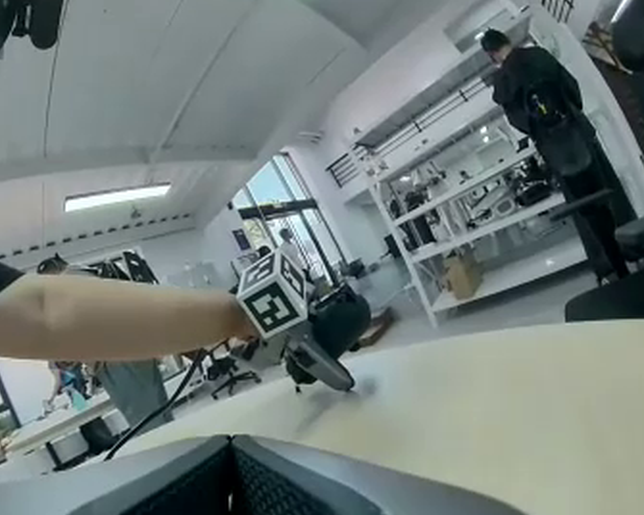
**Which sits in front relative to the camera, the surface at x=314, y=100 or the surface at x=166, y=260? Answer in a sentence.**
The surface at x=314, y=100 is closer.

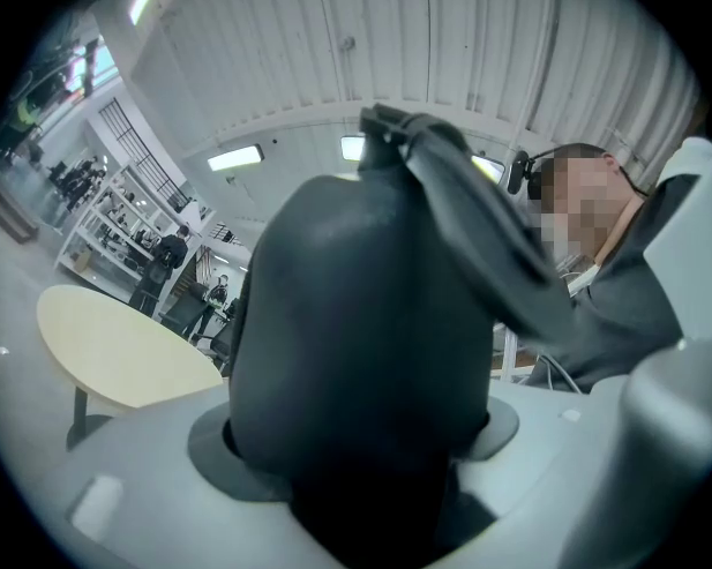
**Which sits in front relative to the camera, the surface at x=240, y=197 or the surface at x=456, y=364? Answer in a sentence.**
The surface at x=456, y=364 is closer.

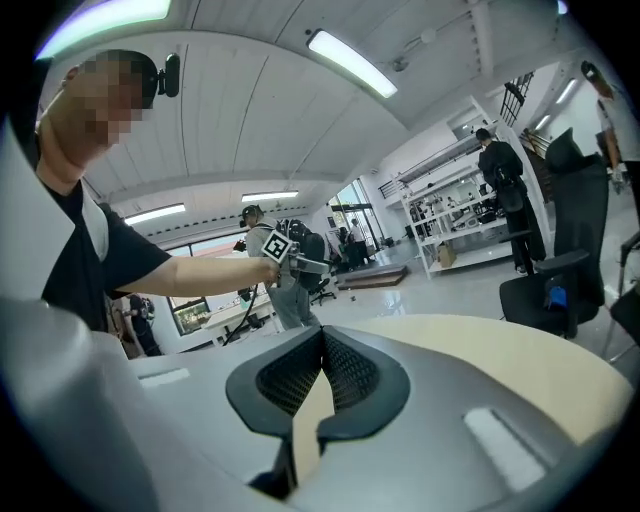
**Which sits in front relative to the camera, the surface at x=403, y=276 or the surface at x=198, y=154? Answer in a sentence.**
The surface at x=198, y=154 is closer.

